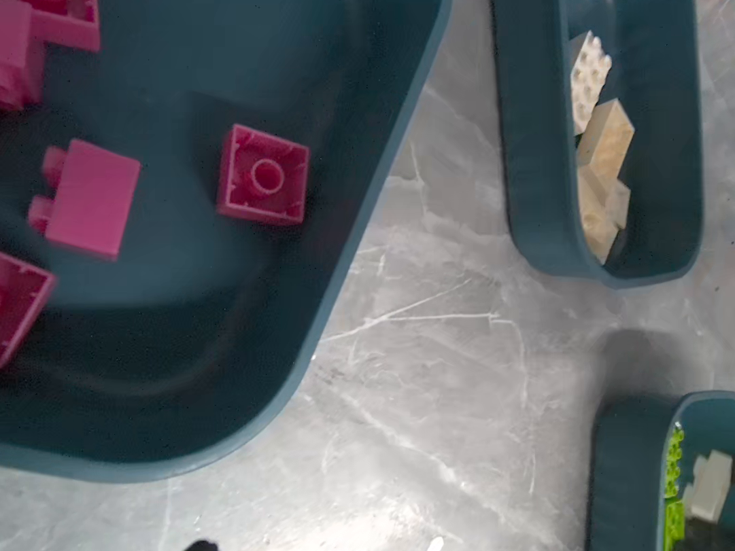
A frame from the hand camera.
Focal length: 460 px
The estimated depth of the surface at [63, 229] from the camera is 0.168 m.
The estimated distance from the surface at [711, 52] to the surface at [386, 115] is 0.485 m.
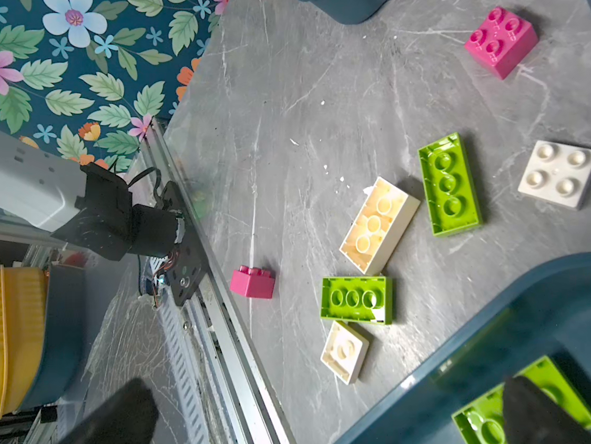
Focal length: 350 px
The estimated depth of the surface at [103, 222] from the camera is 0.424 m.
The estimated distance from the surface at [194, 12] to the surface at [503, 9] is 0.608 m.
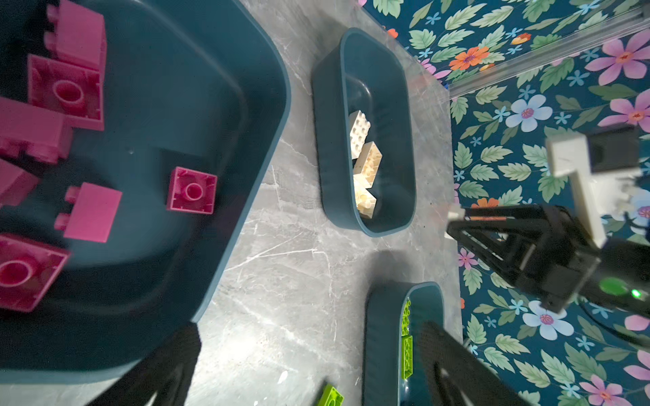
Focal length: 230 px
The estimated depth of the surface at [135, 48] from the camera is 0.182 m.
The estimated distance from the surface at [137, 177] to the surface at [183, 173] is 0.034 m.
